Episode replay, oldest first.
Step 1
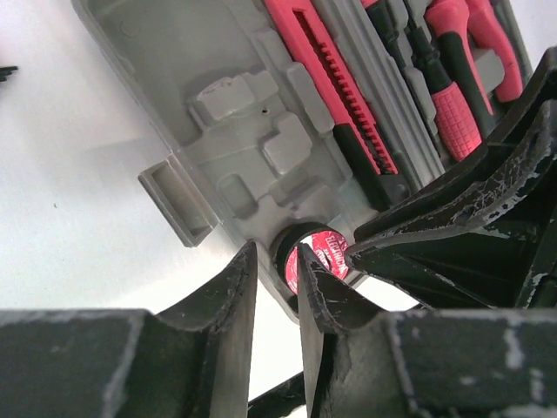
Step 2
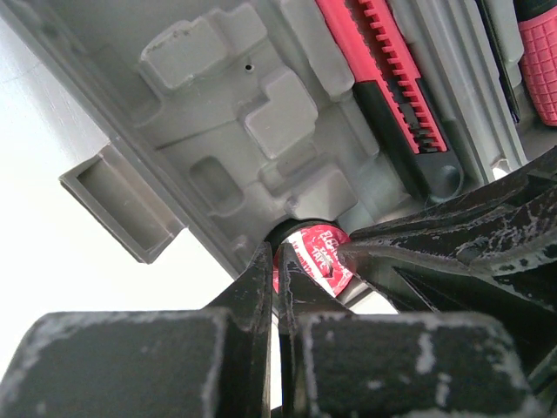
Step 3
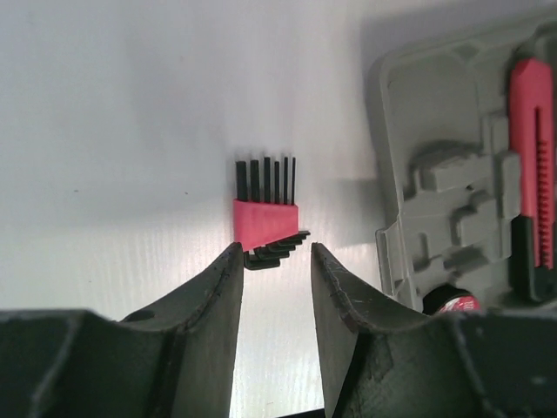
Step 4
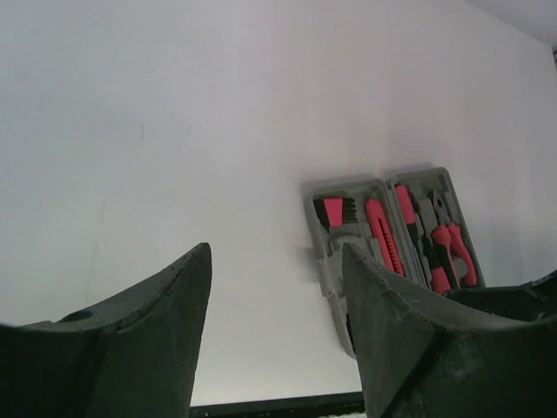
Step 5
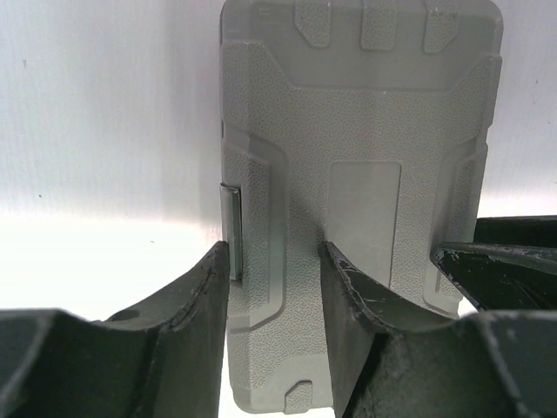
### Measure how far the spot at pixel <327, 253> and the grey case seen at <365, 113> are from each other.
~58 mm.

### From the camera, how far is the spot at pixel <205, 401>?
~98 mm.

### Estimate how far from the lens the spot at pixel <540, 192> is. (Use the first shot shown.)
~105 mm.

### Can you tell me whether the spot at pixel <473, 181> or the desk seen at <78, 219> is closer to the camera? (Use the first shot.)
The spot at pixel <473, 181>.

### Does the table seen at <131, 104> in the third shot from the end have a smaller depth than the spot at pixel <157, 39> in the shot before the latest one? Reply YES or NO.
YES.

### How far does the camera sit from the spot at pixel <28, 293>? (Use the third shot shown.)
~165 mm.

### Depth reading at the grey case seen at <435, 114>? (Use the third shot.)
~191 mm.

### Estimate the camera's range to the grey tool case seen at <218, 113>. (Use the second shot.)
~131 mm.

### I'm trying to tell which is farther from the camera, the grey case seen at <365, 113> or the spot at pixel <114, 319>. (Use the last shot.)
The grey case seen at <365, 113>.

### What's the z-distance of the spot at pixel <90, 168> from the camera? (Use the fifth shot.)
~170 mm.

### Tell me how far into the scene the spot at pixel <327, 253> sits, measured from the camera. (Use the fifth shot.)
~133 mm.

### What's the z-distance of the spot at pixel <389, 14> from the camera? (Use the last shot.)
~127 mm.

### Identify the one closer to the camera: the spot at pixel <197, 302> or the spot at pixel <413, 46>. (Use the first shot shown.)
The spot at pixel <197, 302>.

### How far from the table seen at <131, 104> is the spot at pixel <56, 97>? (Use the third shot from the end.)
~31 mm.

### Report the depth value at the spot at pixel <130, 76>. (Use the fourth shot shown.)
~359 mm.

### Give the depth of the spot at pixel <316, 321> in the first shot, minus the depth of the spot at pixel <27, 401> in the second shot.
40 mm.

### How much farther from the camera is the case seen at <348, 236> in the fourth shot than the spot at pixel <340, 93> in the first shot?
209 mm.

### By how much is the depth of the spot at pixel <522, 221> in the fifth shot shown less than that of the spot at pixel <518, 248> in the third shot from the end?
77 mm.

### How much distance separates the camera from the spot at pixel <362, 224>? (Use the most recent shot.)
~147 mm.

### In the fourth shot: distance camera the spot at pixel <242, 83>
~415 mm.

